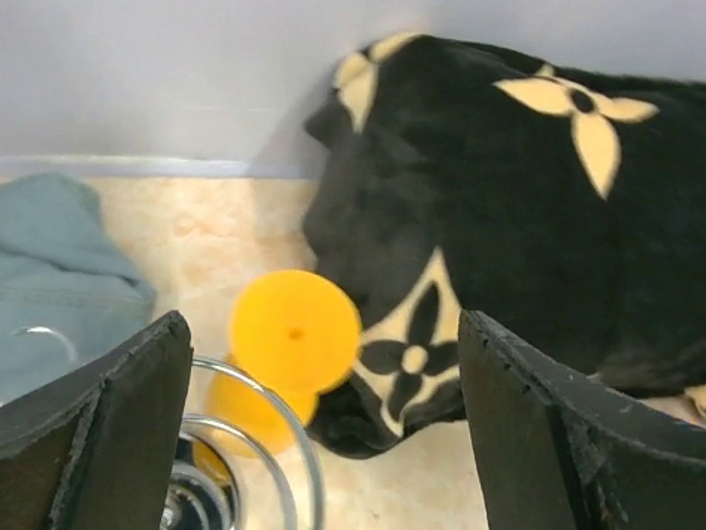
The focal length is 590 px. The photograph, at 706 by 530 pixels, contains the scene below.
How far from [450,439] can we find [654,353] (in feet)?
0.666

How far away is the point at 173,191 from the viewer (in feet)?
2.030

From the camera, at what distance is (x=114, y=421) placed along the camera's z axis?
9.5cm

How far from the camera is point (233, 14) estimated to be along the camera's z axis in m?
0.477

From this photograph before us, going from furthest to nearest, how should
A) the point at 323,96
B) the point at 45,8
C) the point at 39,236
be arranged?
the point at 323,96 > the point at 39,236 > the point at 45,8

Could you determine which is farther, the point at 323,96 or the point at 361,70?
the point at 323,96

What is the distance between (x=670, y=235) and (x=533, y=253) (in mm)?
128

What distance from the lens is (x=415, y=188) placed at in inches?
18.91

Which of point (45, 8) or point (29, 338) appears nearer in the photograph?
point (45, 8)

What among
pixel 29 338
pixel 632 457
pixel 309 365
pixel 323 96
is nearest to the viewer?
pixel 632 457

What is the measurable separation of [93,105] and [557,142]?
422 millimetres

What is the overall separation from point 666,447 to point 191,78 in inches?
21.11

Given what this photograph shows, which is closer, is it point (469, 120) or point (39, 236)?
point (469, 120)

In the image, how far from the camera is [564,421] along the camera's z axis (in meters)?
0.085

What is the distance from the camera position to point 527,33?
560 mm

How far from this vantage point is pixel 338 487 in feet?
1.744

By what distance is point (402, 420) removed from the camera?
1.682 ft

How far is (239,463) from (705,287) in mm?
437

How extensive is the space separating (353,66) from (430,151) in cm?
12.5

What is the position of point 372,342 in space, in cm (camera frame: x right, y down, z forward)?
(1.5, 6.4, 49.0)

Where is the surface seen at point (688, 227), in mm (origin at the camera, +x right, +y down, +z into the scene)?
(284, -32, 507)

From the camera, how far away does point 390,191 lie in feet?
1.610

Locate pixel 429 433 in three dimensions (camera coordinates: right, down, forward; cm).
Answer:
(7.4, 16.5, 57.8)
